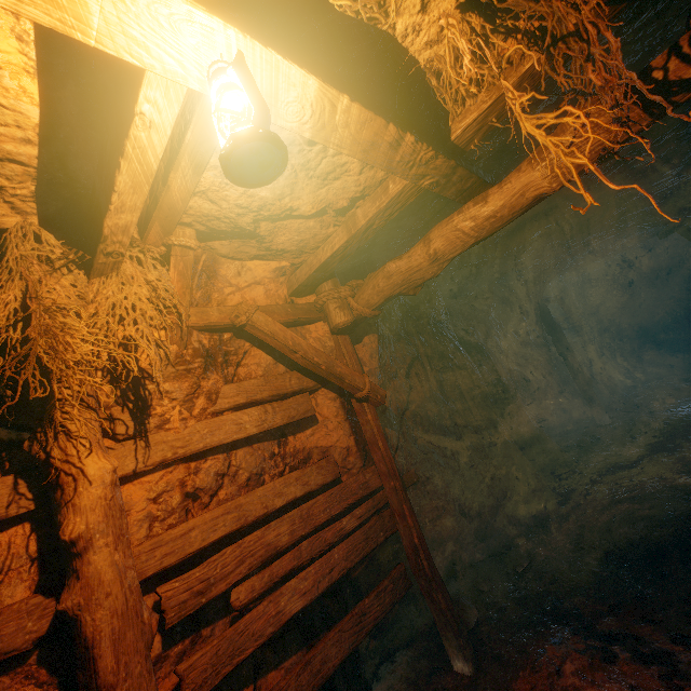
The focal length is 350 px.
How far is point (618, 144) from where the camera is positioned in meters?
1.58

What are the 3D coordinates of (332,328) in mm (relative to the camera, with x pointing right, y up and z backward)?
(-155, 192, -3973)

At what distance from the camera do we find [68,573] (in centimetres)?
194

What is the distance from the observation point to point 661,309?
40.6 feet

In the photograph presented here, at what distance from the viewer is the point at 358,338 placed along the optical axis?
4.80 metres

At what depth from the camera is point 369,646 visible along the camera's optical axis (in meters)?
3.86

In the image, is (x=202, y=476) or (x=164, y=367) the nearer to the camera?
(x=164, y=367)

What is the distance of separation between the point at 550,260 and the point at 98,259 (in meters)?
9.47

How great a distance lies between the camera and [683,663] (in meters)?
2.65

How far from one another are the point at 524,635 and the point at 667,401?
9.28 meters

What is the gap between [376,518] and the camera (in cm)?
374

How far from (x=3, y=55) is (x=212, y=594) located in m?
3.24

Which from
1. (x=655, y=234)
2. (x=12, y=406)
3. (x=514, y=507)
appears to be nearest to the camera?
(x=12, y=406)

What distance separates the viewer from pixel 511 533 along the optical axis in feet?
18.1

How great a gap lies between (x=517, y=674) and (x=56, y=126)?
5.21 m

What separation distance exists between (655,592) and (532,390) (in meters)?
6.54

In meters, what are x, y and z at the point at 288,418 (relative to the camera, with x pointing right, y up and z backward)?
(-0.58, -0.74, -3.53)

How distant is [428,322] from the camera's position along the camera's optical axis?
6.37 metres

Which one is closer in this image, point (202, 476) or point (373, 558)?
point (202, 476)

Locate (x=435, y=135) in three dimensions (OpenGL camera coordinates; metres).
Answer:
(0.66, 1.53, -2.51)

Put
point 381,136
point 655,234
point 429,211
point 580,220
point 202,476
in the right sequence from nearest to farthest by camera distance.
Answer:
1. point 381,136
2. point 202,476
3. point 429,211
4. point 580,220
5. point 655,234

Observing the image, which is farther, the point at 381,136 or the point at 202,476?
the point at 202,476

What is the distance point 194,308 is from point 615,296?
15754 millimetres
